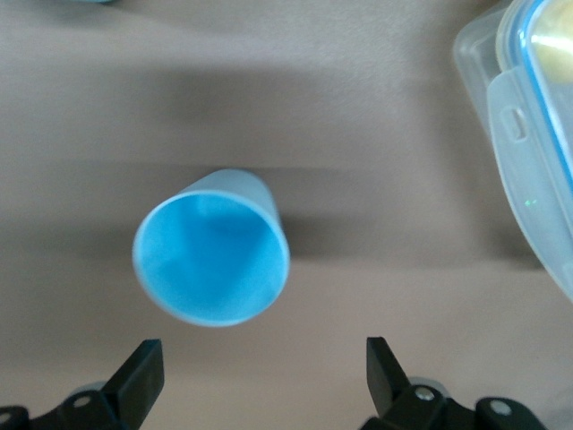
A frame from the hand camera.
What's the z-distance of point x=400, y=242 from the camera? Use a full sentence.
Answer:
The estimated depth of point x=400, y=242 from the camera is 10.3 inches.
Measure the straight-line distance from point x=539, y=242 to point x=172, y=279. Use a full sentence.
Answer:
A straight line from point x=539, y=242 to point x=172, y=279 would be 9.5 inches long.
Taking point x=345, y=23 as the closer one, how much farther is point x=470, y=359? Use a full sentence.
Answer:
Relative to the camera, point x=470, y=359 is deeper than point x=345, y=23 by 3.8 inches.
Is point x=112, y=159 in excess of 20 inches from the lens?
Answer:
no
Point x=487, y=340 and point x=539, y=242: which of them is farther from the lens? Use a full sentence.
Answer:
Of point x=487, y=340 and point x=539, y=242, the one farther from the camera is point x=487, y=340.
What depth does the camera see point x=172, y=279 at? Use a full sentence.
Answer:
The picture puts point x=172, y=279 at a depth of 7.7 inches.
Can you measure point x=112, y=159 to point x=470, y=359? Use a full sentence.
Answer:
The segment joining point x=112, y=159 and point x=470, y=359 has a length of 13.1 inches.
